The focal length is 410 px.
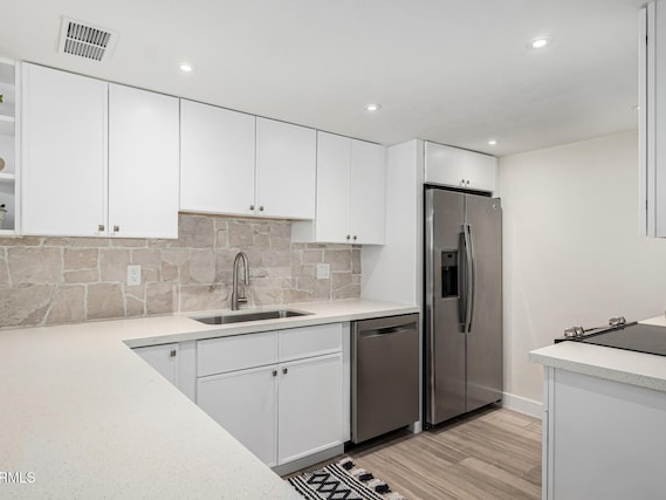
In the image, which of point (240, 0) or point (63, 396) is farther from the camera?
point (240, 0)

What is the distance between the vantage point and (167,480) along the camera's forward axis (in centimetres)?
75

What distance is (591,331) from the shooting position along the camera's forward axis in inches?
82.7

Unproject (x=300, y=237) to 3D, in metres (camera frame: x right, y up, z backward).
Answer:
(-0.26, 0.10, -3.22)

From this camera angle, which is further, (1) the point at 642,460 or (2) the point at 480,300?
(2) the point at 480,300

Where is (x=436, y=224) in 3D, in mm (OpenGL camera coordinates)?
(814, 204, -3269)

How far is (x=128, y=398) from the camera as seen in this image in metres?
1.16

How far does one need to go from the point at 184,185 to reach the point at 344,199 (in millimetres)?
1260

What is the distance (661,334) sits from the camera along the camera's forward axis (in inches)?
79.3

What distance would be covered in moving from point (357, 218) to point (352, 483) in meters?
1.87

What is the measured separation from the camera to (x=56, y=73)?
207 centimetres

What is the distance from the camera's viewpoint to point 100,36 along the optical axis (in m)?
1.77

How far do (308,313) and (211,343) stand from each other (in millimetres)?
820

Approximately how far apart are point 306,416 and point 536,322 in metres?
2.22

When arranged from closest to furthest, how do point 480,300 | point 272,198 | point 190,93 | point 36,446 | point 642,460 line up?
point 36,446
point 642,460
point 190,93
point 272,198
point 480,300

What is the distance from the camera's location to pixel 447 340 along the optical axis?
331cm

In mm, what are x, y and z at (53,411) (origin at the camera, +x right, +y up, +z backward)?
(-733, -423, -1066)

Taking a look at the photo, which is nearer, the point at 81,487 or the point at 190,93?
the point at 81,487

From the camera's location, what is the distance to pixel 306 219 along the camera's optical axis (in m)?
3.09

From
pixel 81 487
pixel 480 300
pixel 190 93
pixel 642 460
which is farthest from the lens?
pixel 480 300

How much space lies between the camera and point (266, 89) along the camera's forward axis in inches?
91.7

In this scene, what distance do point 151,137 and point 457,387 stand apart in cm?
289

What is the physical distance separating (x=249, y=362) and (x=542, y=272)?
8.61ft
